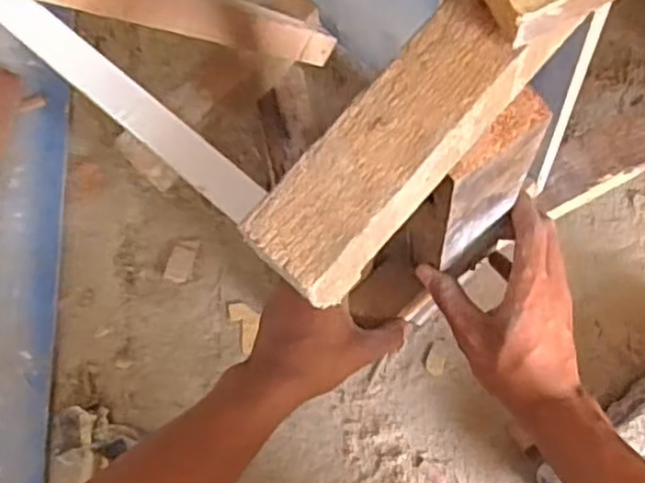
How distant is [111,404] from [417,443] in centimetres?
27.3

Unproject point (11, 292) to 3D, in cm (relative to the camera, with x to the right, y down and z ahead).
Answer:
(-27.7, 5.1, 67.0)

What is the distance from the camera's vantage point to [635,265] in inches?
23.65

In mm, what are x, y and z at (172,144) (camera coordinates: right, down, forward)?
(-71, -44, 364)

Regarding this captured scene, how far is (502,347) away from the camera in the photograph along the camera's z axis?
0.43m

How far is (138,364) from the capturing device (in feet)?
2.10

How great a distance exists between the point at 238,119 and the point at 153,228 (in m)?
0.13

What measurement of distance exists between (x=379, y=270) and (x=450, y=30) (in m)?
0.26

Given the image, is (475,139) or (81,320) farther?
(81,320)

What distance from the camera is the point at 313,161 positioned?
0.975 ft

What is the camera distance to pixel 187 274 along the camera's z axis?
658 mm

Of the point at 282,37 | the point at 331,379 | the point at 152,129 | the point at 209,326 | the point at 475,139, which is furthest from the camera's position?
the point at 209,326

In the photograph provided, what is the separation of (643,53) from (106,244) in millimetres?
532

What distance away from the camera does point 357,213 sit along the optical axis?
0.948 feet

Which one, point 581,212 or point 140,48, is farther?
point 140,48

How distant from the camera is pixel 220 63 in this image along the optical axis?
24.21 inches

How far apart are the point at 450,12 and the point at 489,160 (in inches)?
2.64

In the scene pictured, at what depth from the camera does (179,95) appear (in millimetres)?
632

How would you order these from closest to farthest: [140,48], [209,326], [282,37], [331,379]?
[331,379]
[282,37]
[209,326]
[140,48]

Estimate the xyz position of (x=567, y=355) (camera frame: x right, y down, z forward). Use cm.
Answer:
(15.9, 7.4, 43.1)

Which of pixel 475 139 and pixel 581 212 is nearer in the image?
pixel 475 139

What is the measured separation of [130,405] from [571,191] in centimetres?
42.7

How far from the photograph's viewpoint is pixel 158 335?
0.65 m
